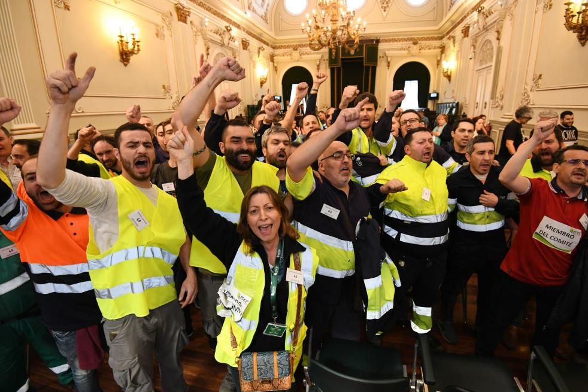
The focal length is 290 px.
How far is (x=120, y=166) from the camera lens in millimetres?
2664

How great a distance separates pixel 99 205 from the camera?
137cm

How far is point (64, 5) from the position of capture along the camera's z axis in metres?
4.43

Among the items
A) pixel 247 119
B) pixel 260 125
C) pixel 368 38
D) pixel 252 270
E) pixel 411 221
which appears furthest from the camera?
pixel 368 38

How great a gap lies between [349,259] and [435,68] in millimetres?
14350

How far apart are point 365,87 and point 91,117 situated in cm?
1182

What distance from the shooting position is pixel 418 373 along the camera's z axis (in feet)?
7.18

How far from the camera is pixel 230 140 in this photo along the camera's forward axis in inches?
72.3

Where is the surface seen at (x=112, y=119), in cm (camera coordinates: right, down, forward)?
(-334, -141, 541)

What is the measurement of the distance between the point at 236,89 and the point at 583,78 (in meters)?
9.13

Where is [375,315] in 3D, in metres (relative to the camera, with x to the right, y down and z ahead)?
(0.49, 0.72, 1.77)

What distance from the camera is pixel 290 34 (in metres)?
13.8

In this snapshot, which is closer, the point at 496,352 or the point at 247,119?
the point at 496,352

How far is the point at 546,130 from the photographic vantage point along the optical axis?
5.46 ft

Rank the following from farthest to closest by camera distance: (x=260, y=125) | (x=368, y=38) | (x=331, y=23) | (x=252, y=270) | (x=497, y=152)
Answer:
(x=368, y=38) → (x=331, y=23) → (x=497, y=152) → (x=260, y=125) → (x=252, y=270)

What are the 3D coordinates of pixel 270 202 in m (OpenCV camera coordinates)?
(-0.12, 0.03, 1.53)

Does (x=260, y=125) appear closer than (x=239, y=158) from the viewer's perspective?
No

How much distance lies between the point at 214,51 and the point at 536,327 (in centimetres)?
965

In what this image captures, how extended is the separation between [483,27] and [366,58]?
5536 mm

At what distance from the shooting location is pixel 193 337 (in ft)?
8.60

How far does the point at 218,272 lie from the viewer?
5.92ft

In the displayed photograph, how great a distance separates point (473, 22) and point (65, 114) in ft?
37.8

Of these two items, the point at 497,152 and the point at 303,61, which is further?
the point at 303,61
